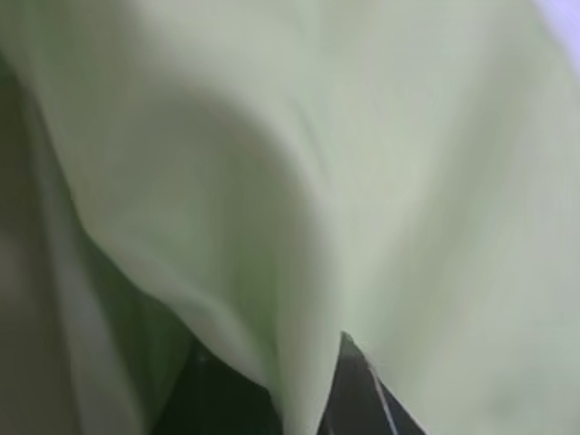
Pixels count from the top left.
Behind point <152, 221>, at a greater camera distance, sits point <547, 124>, by 0.064 m.
From the viewpoint of this photo, point <244, 220> is 0.069 m away.
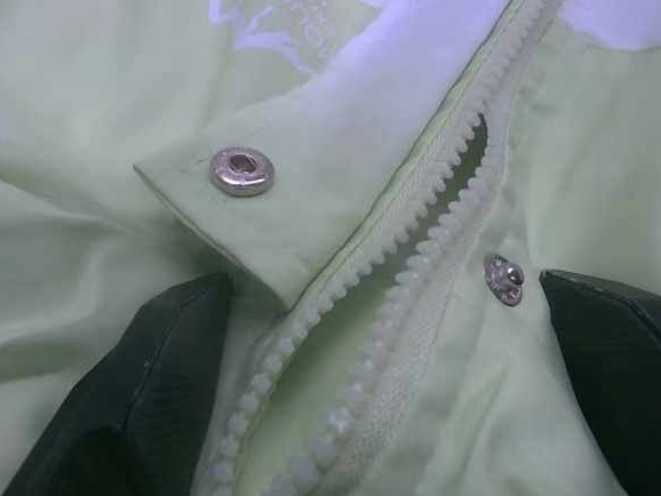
From the viewpoint of this photo, point <251, 412> is 0.071 m away.
